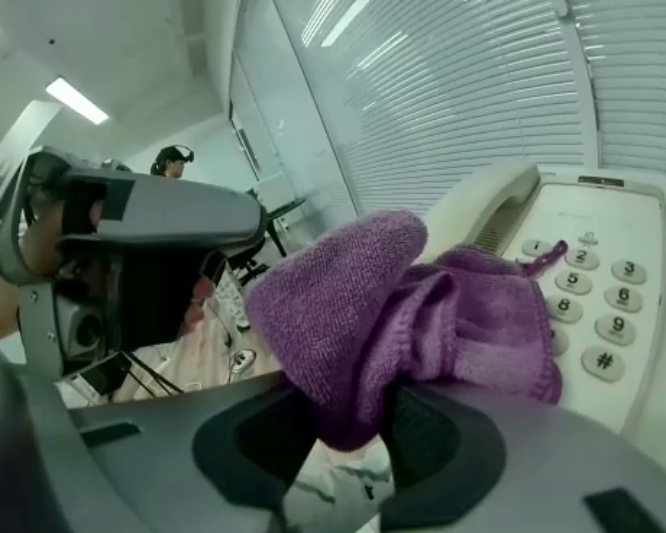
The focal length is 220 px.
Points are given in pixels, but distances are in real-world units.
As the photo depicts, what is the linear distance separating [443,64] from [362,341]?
2.347ft

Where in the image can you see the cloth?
[382, 301]

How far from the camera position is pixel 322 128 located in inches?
42.21

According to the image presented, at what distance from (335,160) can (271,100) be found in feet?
2.855

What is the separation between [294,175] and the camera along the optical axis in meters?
1.856

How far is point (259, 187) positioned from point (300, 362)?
1684mm

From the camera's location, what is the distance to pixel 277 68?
3.492ft

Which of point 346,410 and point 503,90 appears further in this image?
point 503,90

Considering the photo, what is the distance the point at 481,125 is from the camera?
1.444 feet

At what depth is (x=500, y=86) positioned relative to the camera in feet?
1.102

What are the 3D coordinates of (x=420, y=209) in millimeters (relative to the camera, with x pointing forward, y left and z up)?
(830, -357, 232)

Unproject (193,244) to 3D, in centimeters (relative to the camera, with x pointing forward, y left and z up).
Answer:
(8.5, 6.0, 0.9)

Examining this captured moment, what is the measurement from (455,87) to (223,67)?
2902 mm

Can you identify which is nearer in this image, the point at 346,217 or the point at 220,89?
the point at 346,217

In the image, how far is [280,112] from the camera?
54.57 inches

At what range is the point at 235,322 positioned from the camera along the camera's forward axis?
6.358ft

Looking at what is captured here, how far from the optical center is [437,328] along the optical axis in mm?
90

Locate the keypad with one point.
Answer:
(591,301)

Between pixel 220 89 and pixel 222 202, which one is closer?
pixel 222 202
